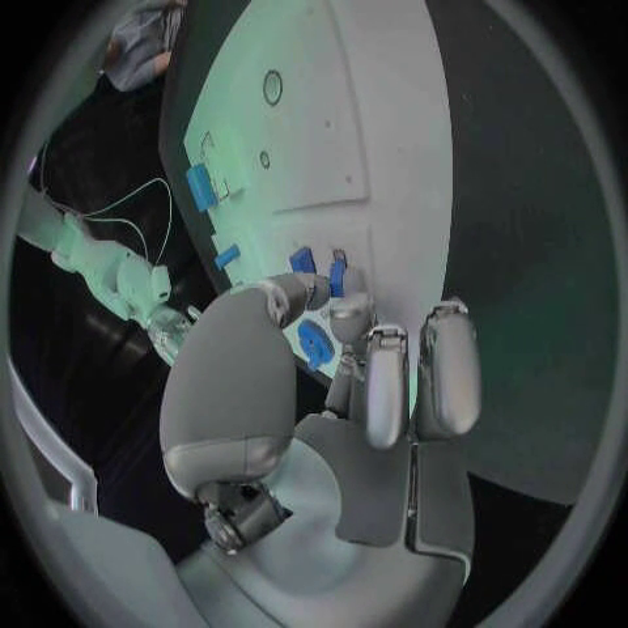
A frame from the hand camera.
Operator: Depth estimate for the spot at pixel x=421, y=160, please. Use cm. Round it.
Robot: 7 centimeters
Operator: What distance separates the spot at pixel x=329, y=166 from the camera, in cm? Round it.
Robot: 10 centimeters
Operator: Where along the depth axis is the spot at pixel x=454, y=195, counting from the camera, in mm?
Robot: 70 millimeters
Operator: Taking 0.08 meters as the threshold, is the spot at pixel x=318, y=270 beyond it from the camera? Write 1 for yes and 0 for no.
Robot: 1
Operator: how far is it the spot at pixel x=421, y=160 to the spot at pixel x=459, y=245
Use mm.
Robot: 45 millimeters
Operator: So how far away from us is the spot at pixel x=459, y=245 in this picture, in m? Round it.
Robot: 0.08 meters
